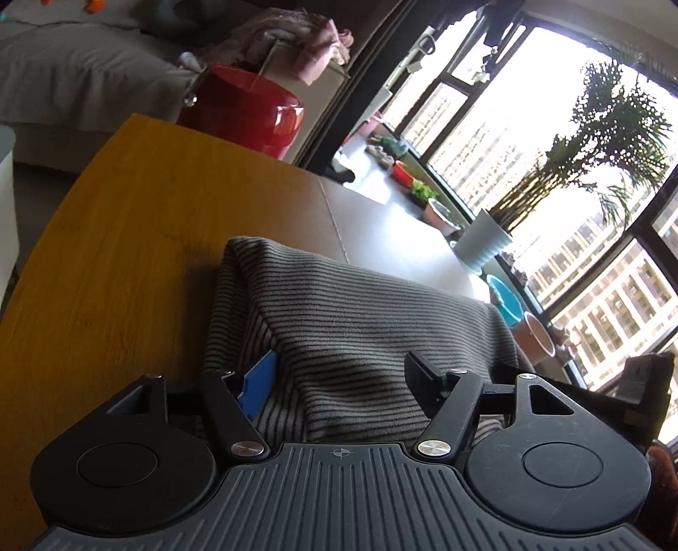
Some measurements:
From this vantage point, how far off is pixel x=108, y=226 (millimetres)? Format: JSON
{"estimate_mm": 182}
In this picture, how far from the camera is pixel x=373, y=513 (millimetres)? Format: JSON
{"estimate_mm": 44}
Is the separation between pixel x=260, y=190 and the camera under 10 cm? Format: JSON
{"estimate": false}
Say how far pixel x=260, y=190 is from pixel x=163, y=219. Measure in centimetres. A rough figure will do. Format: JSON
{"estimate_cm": 13}
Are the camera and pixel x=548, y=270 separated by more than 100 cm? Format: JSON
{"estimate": true}
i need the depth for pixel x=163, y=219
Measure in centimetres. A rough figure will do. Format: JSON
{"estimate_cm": 22}
